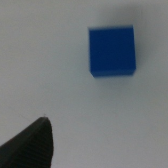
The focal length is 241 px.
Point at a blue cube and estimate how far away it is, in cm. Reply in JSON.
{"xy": [112, 51], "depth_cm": 24.6}
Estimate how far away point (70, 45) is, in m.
0.305
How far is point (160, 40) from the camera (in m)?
0.303
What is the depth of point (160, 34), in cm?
30.4
